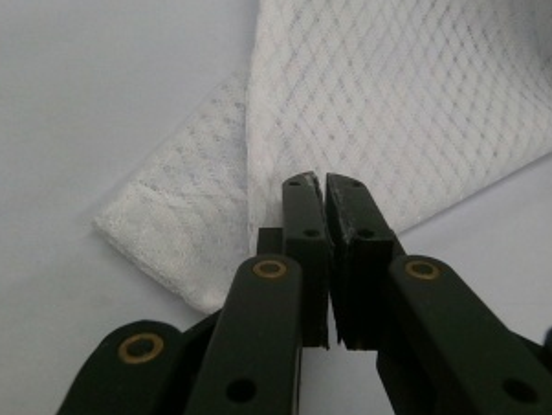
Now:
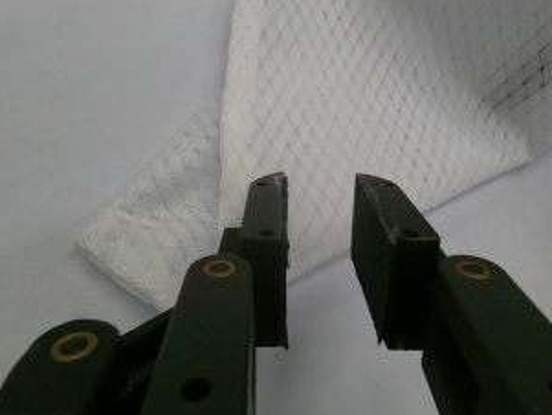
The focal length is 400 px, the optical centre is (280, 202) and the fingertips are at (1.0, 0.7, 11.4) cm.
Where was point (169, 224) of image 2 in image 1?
[197, 202]
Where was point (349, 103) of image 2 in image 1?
[392, 67]
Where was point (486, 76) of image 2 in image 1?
out of view
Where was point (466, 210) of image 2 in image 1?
[531, 185]
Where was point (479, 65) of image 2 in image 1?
[543, 18]
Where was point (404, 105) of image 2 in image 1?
[454, 66]
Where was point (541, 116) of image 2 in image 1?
out of view
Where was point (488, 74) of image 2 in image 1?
out of view
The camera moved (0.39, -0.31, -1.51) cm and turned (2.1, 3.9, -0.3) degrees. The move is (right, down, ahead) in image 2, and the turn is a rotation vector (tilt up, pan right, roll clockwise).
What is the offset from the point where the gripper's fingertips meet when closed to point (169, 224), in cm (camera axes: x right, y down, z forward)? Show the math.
Match in image 1: (197, 202)
Lens distortion: small
Corrected for the turn = (197, 202) rotated by (-2.1, -3.9, 0.3) degrees = (168, 216)
Shift in y = 216 - 224 = -8 px, too small to triangulate
Depth ≈ 11.9 cm
Right of the camera = (x - centre x) × depth / focal length = (169 - 280) × 11.9 / 400 = -3.3 cm
Down from the camera = (y - centre y) × depth / focal length = (224 - 202) × 11.9 / 400 = 0.7 cm
Offset = (right, down, depth) - fingertips = (-3.3, 0.7, 11.9) - (1.0, 0.7, 11.4) = (-4.3, 0.0, 0.5) cm
Would closing now pinch that exact spot? maybe
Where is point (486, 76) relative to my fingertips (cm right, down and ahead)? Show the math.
Match in image 1: out of view, so can't triangulate
Depth ≈ 18.8 cm
Right of the camera = (x - centre x) × depth / focal length = (486 - 280) × 18.8 / 400 = 9.7 cm
Down from the camera = (y - centre y) × depth / focal length = (76 - 202) × 18.8 / 400 = -5.9 cm
Offset = (right, down, depth) - fingertips = (9.7, -5.9, 18.8) - (1.0, 0.7, 11.4) = (8.7, -6.6, 7.4) cm
Would closing now pinch that exact spot? no
